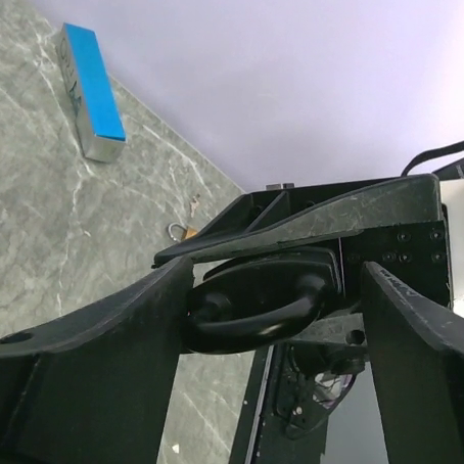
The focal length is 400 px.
Q: Does the blue box near (100, 129) measure less than 98 mm from side to side?
A: yes
Q: What is the true length of the blue box near (100, 129), not its size in pixels, in mm?
A: My estimate is 197 mm.
Q: camera to the blue box near (100, 129) distance pls
Give it in mm.
A: 490 mm from the camera.
